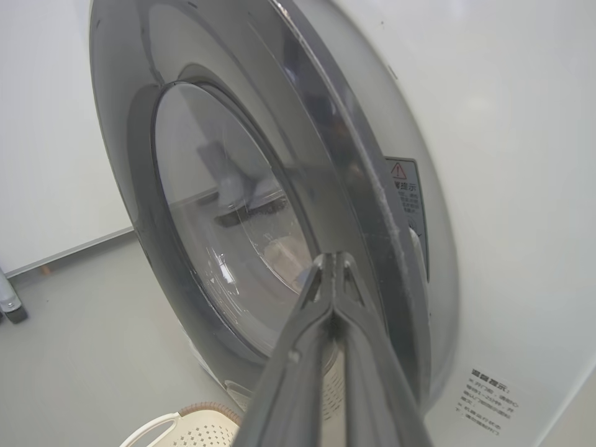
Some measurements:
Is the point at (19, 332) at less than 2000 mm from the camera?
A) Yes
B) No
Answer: A
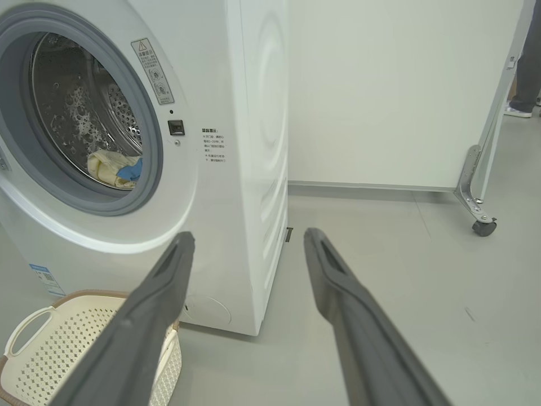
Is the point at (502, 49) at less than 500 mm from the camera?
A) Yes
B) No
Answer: B
